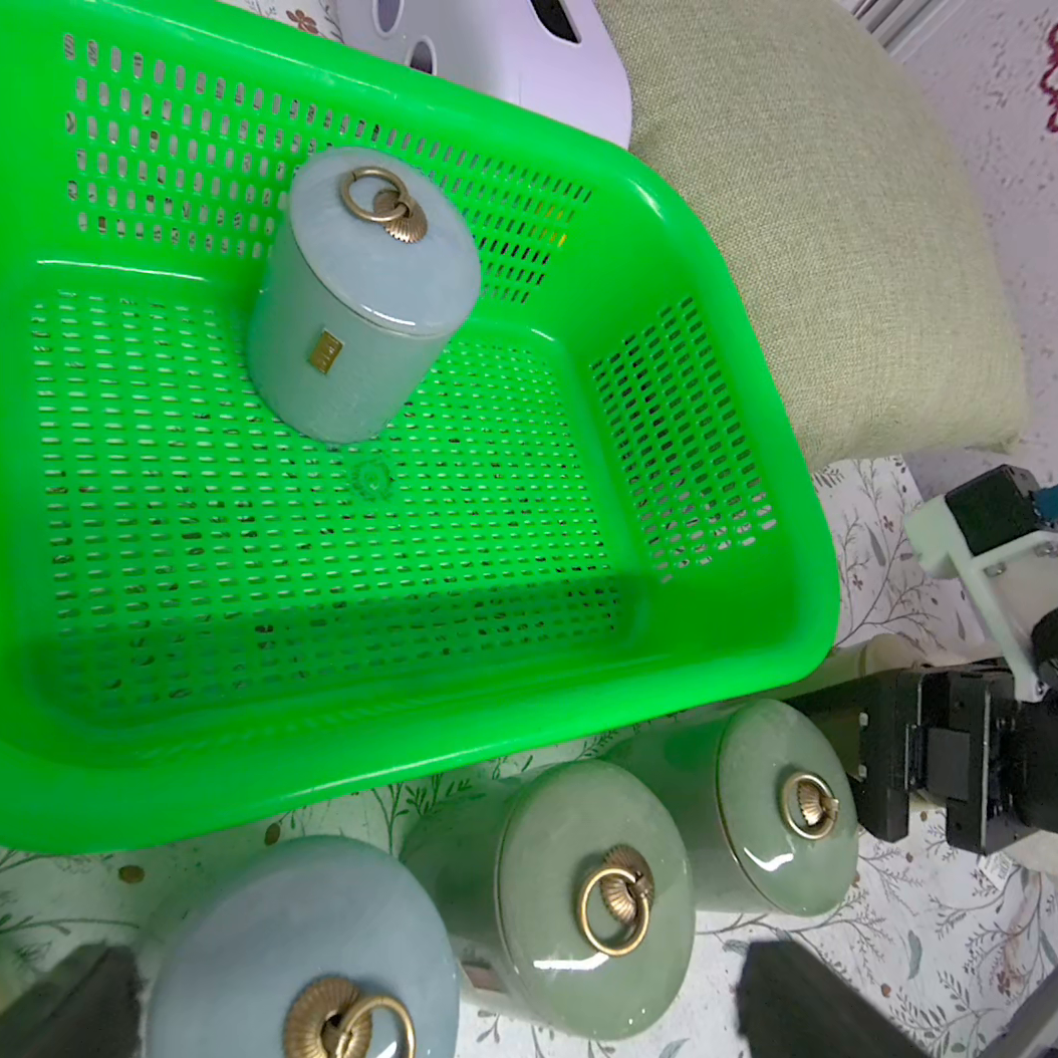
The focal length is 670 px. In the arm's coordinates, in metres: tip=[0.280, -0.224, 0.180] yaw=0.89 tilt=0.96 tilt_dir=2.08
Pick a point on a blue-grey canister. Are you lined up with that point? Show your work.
Blue-grey canister: pixel (300, 1022)
Going straight down, the gripper lands at: (294, 945)
Error right in the image ≈ 0.001 m
Error up in the image ≈ -0.014 m
Image right, in the arm's axes = (cos(yaw), sin(yaw)) = (cos(0.89), sin(0.89)) = (0.629, 0.777)
Image up, in the arm's axes = (-sin(yaw), cos(yaw)) = (-0.777, 0.629)
Move = error right × image right + error up × image up = 0.001 × (0.629, 0.777) + (-0.014) × (-0.777, 0.629) = (0.012, -0.008) m
New position = tip + move = (0.280, -0.224) + (0.012, -0.008) = (0.292, -0.232) m
Length of the move = √(0.012² + (-0.008)²) = 0.014 m
Lined up (within 0.02 m)? 0.014 < 0.02, so yes
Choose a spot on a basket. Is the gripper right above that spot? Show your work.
Basket: pixel (270, 776)
Going straight down, the gripper lands at: (294, 945)
Error right in the image ≈ -0.011 m
Error up in the image ≈ 0.036 m
Image right, in the arm's axes = (cos(yaw), sin(yaw)) = (cos(0.89), sin(0.89)) = (0.629, 0.777)
Image up, in the arm's axes = (-sin(yaw), cos(yaw)) = (-0.777, 0.629)
Move = error right × image right + error up × image up = -0.011 × (0.629, 0.777) + 0.036 × (-0.777, 0.629) = (-0.035, 0.014) m
New position = tip + move = (0.280, -0.224) + (-0.035, 0.014) = (0.245, -0.210) m
Length of the move = √((-0.035)² + 0.014²) = 0.038 m
Lined up (within 0.02 m)? 0.038 ≥ 0.02, so no
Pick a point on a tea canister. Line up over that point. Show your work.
Tea canister: pixel (362, 302)
Going straight down, the gripper lands at: (294, 945)
Error right in the image ≈ 0.008 m
Error up in the image ≈ 0.196 m
Image right, in the arm's axes = (cos(yaw), sin(yaw)) = (cos(0.89), sin(0.89)) = (0.629, 0.777)
Image up, in the arm's axes = (-sin(yaw), cos(yaw)) = (-0.777, 0.629)
Move = error right × image right + error up × image up = 0.008 × (0.629, 0.777) + 0.196 × (-0.777, 0.629) = (-0.147, 0.130) m
New position = tip + move = (0.280, -0.224) + (-0.147, 0.130) = (0.133, -0.094) m
Length of the move = √((-0.147)² + 0.130²) = 0.196 m
Lined up before the move (within 0.02 m)? 0.196 ≥ 0.02, so no
